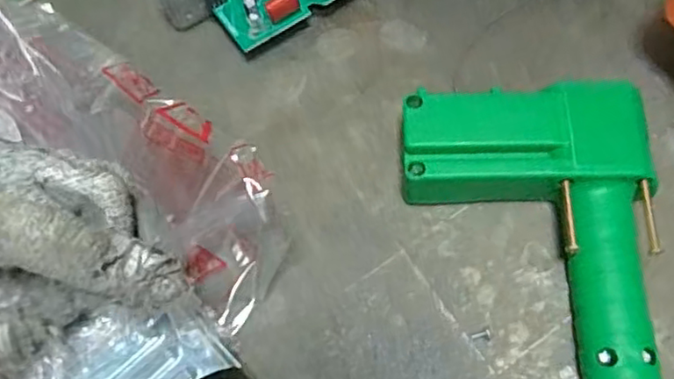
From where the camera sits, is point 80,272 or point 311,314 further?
point 311,314

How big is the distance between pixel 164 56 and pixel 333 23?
0.09m

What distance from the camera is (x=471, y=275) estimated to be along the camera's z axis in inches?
10.84

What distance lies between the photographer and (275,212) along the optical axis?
0.29 m

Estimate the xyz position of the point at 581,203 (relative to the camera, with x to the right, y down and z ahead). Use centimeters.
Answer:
(10.5, 0.6, 25.9)

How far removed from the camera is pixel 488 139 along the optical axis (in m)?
0.27

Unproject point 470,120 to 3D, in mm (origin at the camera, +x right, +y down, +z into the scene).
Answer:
(59, -30, 272)

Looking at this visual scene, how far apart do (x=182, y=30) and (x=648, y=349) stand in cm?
26.8

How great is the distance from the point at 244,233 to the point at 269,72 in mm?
87

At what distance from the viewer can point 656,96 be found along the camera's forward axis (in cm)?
29.8

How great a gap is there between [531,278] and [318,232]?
0.325 feet

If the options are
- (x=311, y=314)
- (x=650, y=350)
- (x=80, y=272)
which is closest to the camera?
(x=80, y=272)

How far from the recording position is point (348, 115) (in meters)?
0.31

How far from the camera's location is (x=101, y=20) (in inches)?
13.49

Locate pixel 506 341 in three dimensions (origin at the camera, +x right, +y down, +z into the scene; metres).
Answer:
(0.073, 0.066, 0.261)

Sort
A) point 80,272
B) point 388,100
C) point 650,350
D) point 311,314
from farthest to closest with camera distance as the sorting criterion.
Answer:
point 388,100
point 311,314
point 650,350
point 80,272

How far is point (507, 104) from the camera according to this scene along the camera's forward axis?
10.71 inches

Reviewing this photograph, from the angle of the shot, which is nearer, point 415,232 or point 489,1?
point 415,232

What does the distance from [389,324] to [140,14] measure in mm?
204

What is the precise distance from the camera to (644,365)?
23.4 centimetres

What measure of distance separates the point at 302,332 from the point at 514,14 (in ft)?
0.64

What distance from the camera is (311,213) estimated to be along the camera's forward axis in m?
0.29
